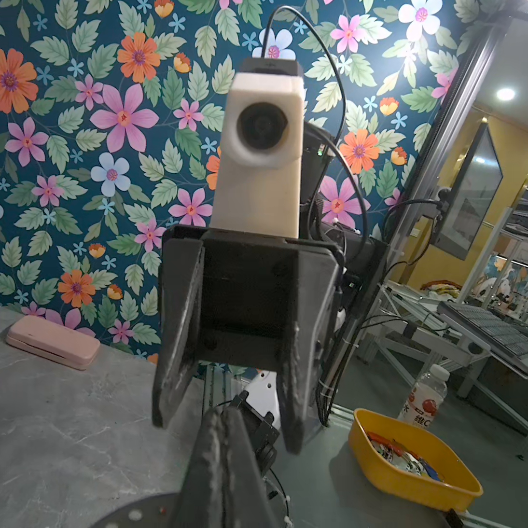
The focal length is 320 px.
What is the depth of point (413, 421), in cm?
80.2
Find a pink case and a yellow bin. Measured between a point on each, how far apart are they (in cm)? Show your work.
Pink case: pixel (35, 335), depth ≈ 62.5 cm
Yellow bin: pixel (447, 496), depth ≈ 61.5 cm
Difference across the image ≈ 83.8 cm
Depth difference = 62.5 − 61.5 = 1.0 cm
Straight-line distance = √(difference across the image² + depth difference²) = √(83.8² + 1.0²) = 83.8 cm
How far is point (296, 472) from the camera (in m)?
0.593
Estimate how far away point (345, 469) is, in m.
0.643
